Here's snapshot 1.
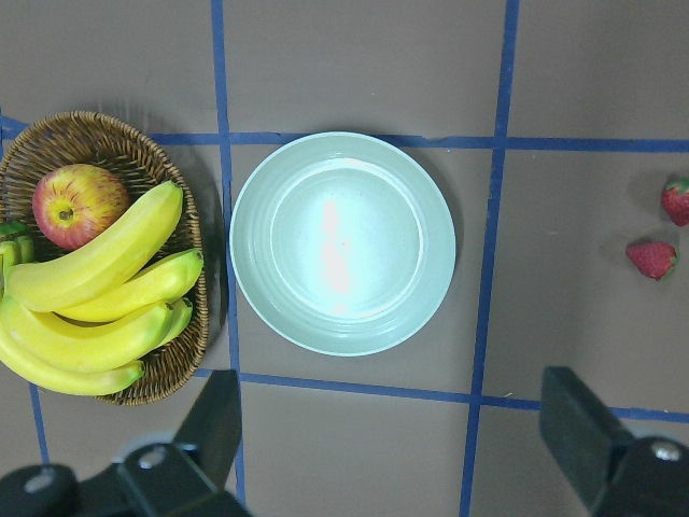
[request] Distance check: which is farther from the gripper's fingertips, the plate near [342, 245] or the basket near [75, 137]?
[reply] The basket.
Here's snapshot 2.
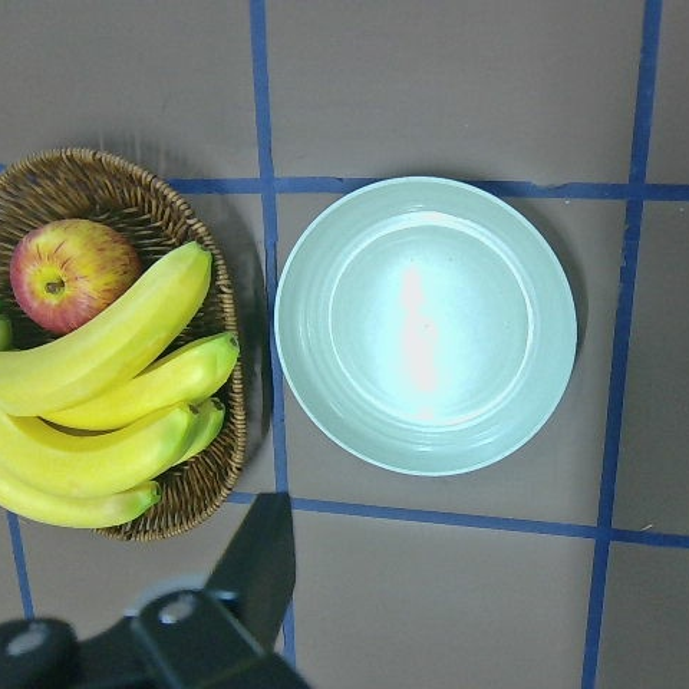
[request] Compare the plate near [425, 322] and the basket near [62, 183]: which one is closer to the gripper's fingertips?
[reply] The plate.
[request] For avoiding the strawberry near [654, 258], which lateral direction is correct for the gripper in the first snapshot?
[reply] Left.
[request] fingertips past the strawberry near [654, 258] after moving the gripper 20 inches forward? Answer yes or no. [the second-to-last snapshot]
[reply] Yes.
